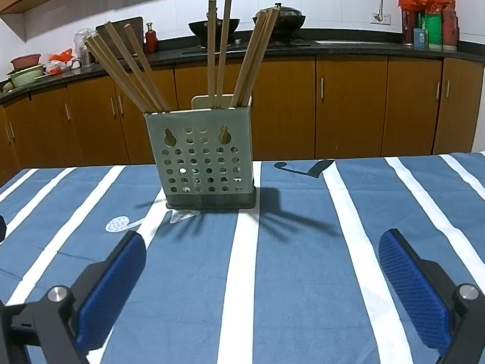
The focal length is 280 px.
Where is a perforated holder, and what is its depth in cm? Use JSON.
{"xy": [201, 147], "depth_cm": 35.5}
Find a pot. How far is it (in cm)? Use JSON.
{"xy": [291, 19], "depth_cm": 152.7}
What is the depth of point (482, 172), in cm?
44.4
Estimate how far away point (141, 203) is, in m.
0.412
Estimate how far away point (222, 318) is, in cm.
23.0
